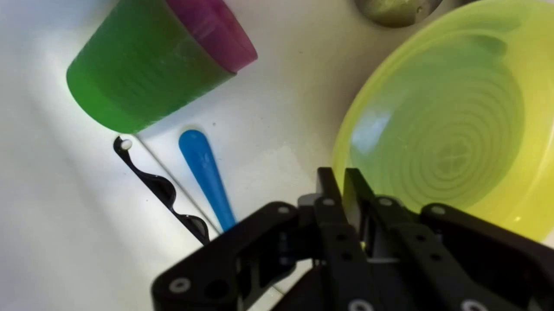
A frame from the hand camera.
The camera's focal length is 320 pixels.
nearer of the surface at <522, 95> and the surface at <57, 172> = The surface at <522, 95>.
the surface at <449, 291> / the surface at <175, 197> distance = 22.3 cm.
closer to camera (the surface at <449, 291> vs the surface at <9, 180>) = The surface at <449, 291>.
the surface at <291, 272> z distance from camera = 12.4 cm.
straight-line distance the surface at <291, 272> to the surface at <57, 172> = 21.6 cm.
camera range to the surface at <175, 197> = 25.9 cm.
